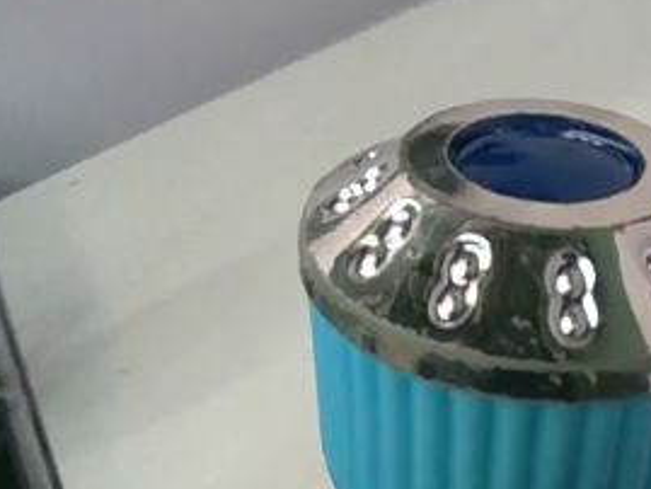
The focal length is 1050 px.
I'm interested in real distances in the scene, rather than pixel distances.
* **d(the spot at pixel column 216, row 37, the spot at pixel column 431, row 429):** 789 millimeters
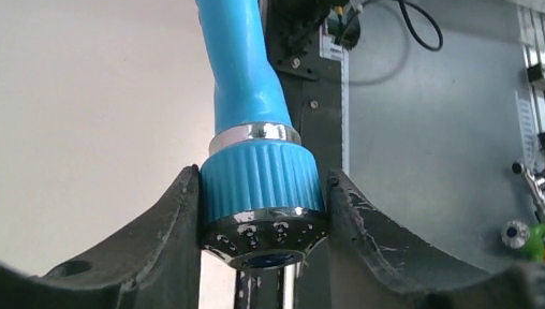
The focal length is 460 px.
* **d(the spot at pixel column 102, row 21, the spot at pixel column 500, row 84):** 607 millimeters
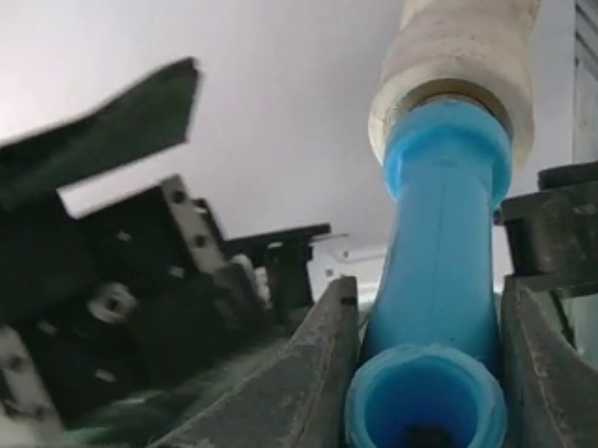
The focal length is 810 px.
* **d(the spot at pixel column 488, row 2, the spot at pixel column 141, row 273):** 195 millimeters
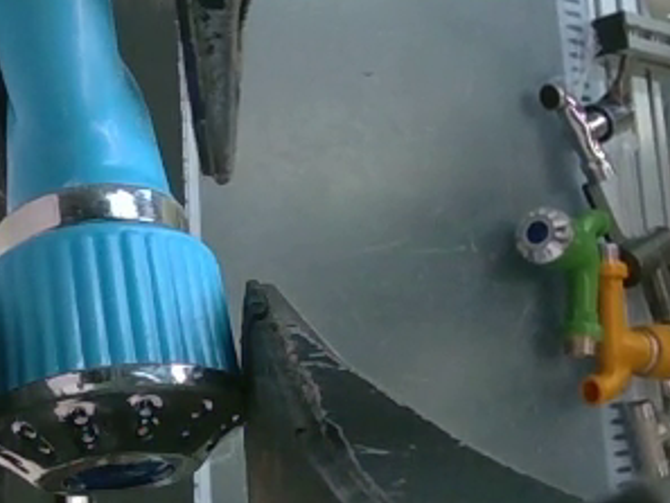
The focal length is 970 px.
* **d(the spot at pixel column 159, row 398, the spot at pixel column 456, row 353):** 525 millimeters
